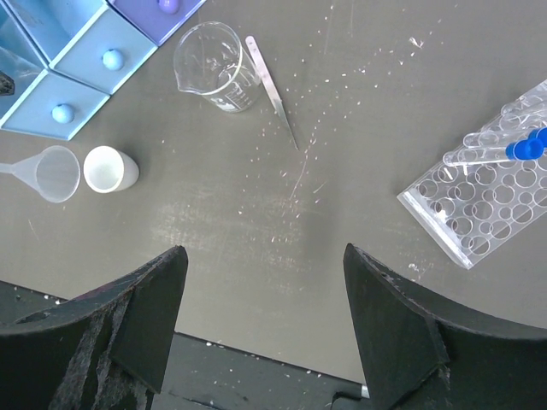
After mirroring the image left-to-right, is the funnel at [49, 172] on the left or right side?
right
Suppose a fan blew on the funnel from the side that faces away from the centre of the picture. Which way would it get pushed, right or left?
right
